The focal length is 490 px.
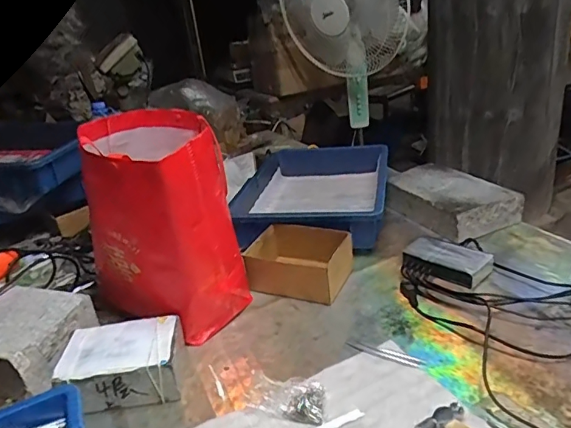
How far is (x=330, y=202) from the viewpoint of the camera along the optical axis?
1061mm

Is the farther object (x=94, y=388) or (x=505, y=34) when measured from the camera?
(x=505, y=34)

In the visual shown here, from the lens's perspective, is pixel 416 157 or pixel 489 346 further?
pixel 416 157

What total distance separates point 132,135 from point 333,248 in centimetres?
36.7

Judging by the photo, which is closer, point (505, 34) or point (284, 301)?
point (284, 301)

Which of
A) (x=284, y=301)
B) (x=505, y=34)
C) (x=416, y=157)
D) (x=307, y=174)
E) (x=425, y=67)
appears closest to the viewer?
(x=284, y=301)

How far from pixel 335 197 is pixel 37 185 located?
23.39 inches

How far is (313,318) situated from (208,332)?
15.4cm

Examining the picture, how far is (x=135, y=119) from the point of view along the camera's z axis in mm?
769

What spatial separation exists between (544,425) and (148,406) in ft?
1.48

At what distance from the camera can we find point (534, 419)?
52.3 centimetres

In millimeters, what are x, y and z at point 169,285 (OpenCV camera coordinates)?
(-158, 97, 664)

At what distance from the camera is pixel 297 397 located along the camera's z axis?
0.57m

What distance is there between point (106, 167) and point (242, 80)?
48.39 inches

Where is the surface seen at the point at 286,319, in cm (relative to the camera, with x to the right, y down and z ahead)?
(0.1, 15.8, 73.2)

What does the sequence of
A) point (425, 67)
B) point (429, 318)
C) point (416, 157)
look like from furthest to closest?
point (416, 157) > point (425, 67) > point (429, 318)

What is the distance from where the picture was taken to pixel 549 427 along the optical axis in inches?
20.10

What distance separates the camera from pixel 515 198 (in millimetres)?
860

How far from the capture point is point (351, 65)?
1.43m

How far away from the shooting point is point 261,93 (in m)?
1.66

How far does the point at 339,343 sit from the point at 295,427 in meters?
0.15

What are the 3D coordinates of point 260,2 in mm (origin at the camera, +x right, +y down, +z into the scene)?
(-76, -647, 1491)

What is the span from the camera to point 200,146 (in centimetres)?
62.1
